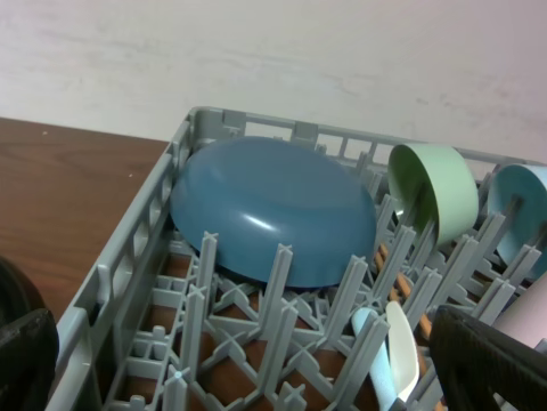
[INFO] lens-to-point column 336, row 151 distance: 54.4cm
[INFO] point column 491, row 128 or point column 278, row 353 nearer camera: Point column 278, row 353
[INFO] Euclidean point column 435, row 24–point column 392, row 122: 15.0cm
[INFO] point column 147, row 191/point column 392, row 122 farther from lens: Point column 392, row 122
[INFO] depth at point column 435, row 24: 55.4cm
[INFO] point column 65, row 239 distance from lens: 35.6cm
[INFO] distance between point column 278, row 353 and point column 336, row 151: 37.0cm
